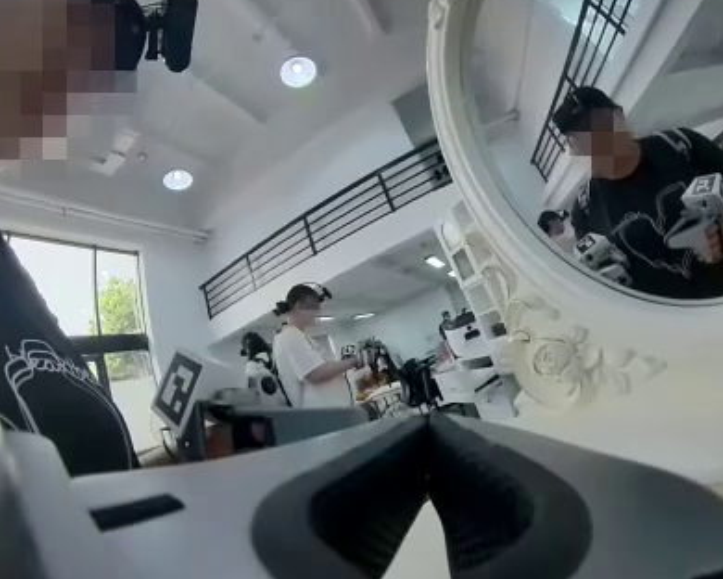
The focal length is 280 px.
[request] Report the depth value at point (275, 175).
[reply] 5.288 meters
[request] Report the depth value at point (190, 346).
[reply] 5.475 meters
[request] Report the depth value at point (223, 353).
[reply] 5.961 meters
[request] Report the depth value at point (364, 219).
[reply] 4.425 meters
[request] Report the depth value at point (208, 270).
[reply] 6.112 meters
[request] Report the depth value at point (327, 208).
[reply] 4.724 meters
